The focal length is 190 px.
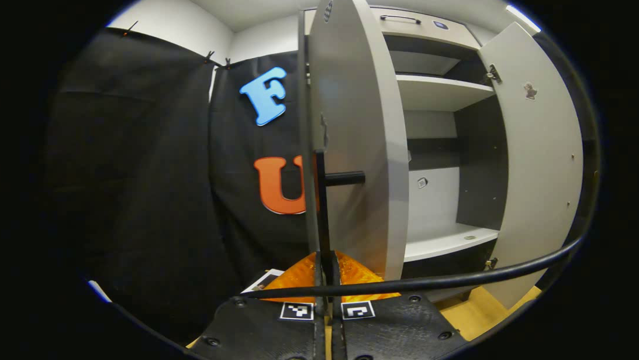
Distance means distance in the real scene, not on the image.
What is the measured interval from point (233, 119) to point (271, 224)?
0.640 meters

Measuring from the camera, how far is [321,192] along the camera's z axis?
11.3 centimetres

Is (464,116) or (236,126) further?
(236,126)

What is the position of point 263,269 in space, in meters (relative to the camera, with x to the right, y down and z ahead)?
(-0.330, 0.596, 0.946)

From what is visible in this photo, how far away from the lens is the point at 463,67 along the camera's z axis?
34.8 centimetres

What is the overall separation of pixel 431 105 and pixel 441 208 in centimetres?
41.5

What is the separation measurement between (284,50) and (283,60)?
1.127 feet

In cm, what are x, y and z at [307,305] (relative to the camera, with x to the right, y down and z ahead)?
(-0.6, 6.6, 6.8)

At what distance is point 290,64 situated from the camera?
831 millimetres

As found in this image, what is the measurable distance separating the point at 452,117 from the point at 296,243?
3.141 ft

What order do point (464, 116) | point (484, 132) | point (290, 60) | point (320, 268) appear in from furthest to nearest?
point (290, 60), point (464, 116), point (484, 132), point (320, 268)

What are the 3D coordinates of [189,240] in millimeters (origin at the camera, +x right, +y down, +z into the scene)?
(-592, 317, 657)

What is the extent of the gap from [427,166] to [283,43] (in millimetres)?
1357

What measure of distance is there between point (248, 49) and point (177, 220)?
4.606ft

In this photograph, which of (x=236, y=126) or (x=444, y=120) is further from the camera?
(x=236, y=126)

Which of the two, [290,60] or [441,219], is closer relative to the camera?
[441,219]

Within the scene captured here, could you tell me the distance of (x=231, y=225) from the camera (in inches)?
35.28

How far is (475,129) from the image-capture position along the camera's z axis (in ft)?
1.397

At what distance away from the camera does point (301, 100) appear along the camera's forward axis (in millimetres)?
310

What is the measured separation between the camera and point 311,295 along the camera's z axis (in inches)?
2.68

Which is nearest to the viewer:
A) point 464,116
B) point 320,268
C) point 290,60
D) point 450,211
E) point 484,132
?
point 320,268

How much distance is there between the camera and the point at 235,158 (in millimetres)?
862

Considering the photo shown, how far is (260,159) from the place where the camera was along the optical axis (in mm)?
866
